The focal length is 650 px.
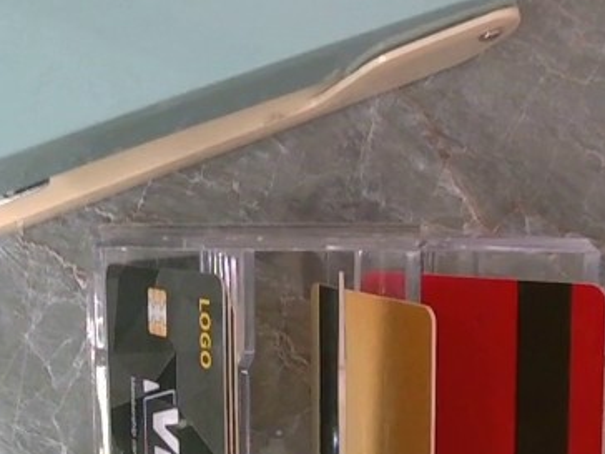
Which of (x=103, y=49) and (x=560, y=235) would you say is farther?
(x=560, y=235)

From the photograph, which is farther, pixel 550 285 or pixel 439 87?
pixel 439 87

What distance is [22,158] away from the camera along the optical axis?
0.417 ft

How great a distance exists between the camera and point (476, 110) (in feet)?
0.592

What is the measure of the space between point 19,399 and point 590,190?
17.3 cm

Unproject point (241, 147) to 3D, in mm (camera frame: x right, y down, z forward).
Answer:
(-16, -22, 183)

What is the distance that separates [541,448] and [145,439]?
0.300 feet

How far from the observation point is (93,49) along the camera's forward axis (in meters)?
0.125

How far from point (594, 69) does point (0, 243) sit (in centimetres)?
17.3

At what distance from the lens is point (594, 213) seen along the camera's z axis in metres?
0.179

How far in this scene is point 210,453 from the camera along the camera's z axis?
0.460 feet

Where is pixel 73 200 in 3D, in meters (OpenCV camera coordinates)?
(-0.060, -0.007, 0.176)

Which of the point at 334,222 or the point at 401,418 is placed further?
the point at 334,222

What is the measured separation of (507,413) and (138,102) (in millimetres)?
92

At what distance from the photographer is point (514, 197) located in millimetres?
180

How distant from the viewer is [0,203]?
174 mm

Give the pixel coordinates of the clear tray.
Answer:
(496, 245)

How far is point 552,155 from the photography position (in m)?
0.179
